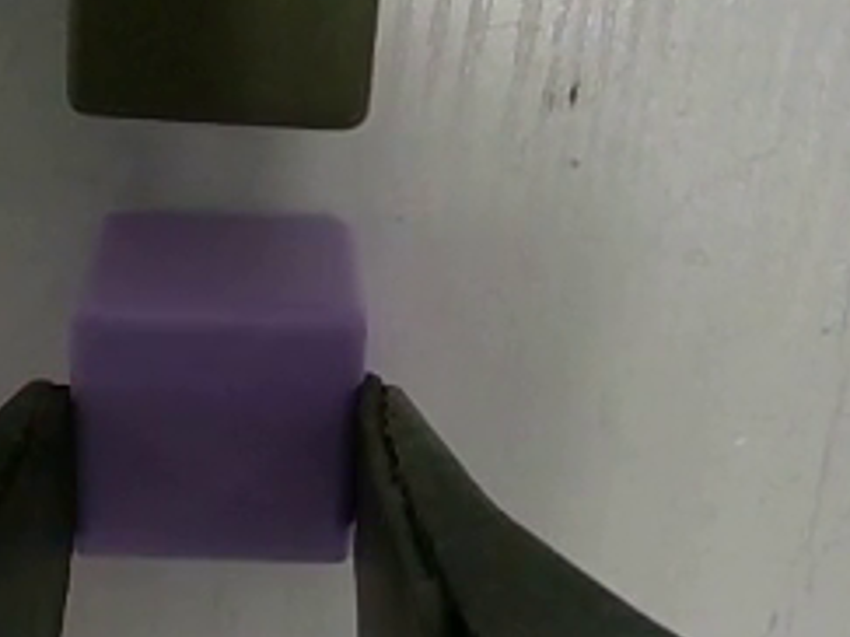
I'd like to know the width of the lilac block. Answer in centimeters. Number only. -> 2.9
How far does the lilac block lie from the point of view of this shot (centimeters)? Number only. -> 13.8
